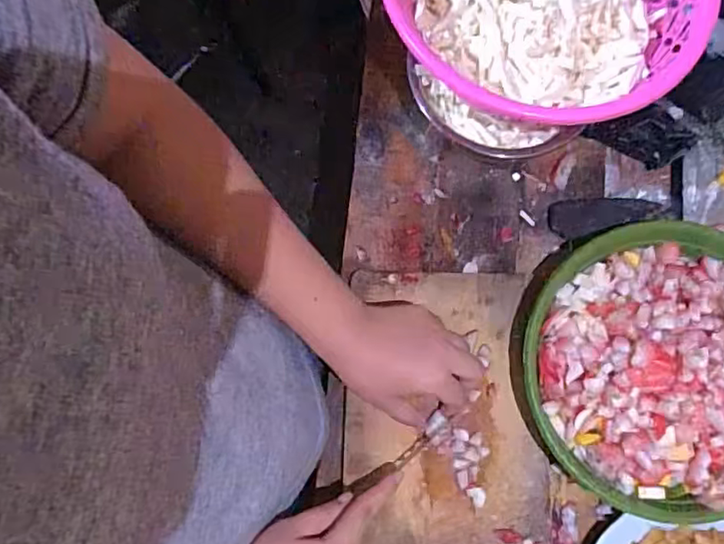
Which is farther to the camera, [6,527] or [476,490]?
[476,490]

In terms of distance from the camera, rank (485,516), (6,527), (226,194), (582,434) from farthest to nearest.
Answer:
(485,516)
(582,434)
(226,194)
(6,527)

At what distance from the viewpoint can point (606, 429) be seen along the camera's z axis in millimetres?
441

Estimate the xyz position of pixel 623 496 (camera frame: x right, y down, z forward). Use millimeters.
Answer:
(211, 181, 441)

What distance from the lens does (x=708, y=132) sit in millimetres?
522

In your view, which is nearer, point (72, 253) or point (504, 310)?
point (72, 253)

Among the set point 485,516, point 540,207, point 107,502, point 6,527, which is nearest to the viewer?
point 6,527

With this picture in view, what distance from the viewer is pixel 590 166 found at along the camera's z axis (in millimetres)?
582

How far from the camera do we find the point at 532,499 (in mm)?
497

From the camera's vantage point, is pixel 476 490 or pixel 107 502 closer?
pixel 107 502

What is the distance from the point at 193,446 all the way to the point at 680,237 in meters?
0.412

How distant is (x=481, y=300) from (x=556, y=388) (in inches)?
4.70

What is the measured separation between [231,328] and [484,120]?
0.291 m

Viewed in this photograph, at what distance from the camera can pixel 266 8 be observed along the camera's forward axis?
1.473 meters

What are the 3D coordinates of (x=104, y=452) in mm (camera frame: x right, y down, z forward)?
(-94, 69, 241)

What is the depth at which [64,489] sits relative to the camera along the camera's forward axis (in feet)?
0.753

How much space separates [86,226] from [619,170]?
1.652 ft

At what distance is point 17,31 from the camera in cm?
27.4

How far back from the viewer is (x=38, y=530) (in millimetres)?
223

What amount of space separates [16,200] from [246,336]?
20.2 cm

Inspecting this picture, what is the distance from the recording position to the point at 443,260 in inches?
22.50

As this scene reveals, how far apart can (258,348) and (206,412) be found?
0.234 feet

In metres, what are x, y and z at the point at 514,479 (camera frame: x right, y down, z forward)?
(0.138, 0.184, 0.503)
